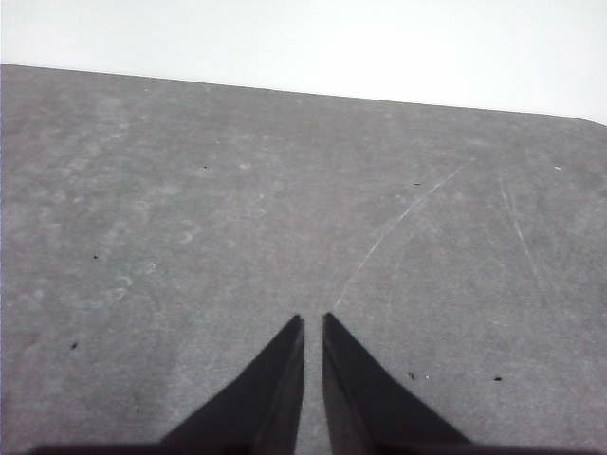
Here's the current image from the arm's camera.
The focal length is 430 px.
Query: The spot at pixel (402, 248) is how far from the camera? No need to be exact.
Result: 14 in
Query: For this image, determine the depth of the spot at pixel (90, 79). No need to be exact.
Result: 25 in
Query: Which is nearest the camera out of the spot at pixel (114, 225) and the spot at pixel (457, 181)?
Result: the spot at pixel (114, 225)
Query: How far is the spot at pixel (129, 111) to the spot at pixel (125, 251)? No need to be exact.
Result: 12 in
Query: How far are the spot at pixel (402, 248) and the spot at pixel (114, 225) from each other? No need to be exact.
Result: 9 in
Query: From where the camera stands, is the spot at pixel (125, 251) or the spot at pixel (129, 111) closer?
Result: the spot at pixel (125, 251)
